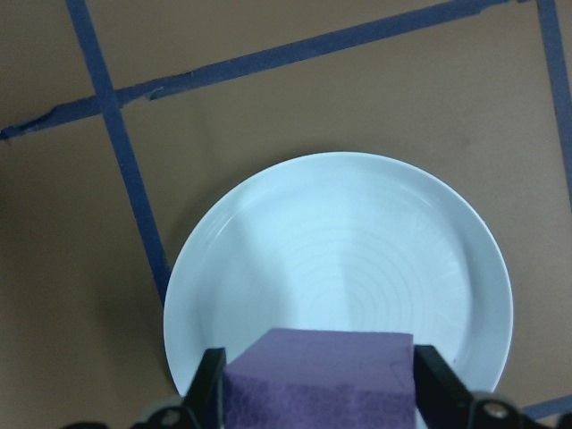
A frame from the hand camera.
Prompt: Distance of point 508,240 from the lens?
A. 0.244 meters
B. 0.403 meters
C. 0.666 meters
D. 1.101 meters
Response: A

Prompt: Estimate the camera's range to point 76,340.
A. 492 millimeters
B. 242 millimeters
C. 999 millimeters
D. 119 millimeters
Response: B

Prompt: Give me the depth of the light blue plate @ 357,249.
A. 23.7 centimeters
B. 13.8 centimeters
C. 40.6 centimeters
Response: A

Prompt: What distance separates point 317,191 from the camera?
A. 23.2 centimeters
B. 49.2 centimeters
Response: A

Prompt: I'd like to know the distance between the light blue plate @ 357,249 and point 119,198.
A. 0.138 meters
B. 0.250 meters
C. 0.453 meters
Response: A

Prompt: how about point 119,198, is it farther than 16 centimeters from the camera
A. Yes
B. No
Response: A

